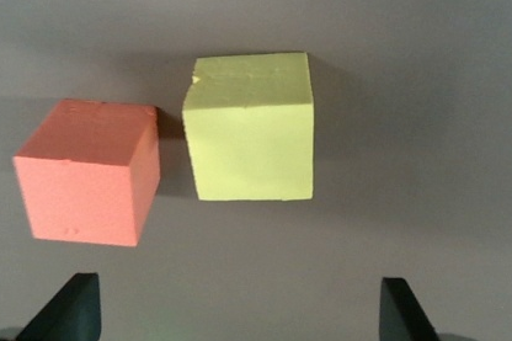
Operator: To line the loose yellow block at (249, 127) up horizontally with the loose orange block at (89, 171) in the image, which way should it not slide, right or left?
Robot: Right
Operator: To wedge a folded napkin into the gap between the loose yellow block at (249, 127) and the loose orange block at (89, 171), which side of the loose orange block at (89, 171) should it go against, from the camera's view: left or right?
Robot: Right
